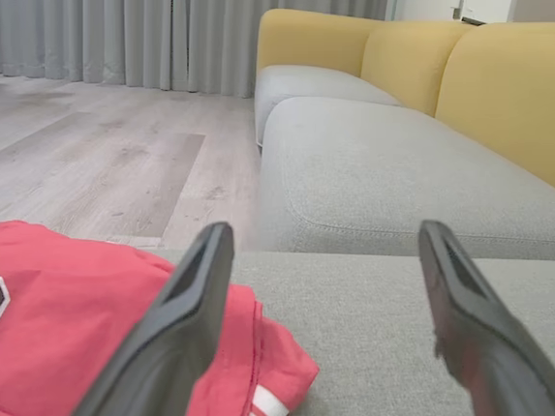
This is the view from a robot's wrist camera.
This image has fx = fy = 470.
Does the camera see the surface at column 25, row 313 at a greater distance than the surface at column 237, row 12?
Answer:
nope
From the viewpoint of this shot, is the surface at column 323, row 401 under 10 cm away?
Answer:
nope
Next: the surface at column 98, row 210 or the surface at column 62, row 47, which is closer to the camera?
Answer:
the surface at column 98, row 210
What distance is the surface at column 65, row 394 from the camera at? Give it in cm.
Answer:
24 cm
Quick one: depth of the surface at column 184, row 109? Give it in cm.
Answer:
297 cm
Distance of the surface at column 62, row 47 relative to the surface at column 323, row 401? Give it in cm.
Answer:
381 cm
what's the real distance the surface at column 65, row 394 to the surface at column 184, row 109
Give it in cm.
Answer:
286 cm
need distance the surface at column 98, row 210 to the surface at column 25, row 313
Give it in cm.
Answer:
124 cm
